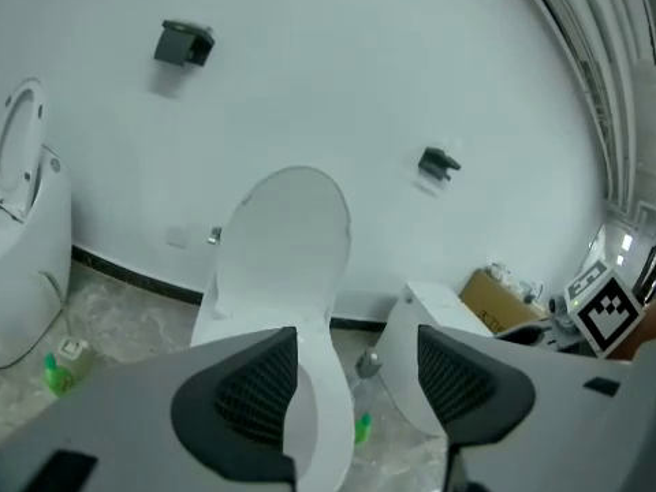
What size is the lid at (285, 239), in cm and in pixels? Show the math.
Physical size ≈ 34.7 cm
Opposite edges: (223, 232), (349, 247)
Size in the image = √((349 - 223)² + (247 - 232)²) = 127 px
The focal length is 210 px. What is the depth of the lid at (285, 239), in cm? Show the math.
Distance from the camera = focal length × physical size / size in the image = 210 × 34.7 / 127 = 57.4 cm
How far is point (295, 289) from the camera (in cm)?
57.4
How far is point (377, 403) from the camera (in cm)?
79.1
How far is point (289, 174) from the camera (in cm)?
50.6
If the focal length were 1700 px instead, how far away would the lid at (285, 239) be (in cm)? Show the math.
Distance from the camera = focal length × physical size / size in the image = 1700 × 34.7 / 127 = 464.5 cm
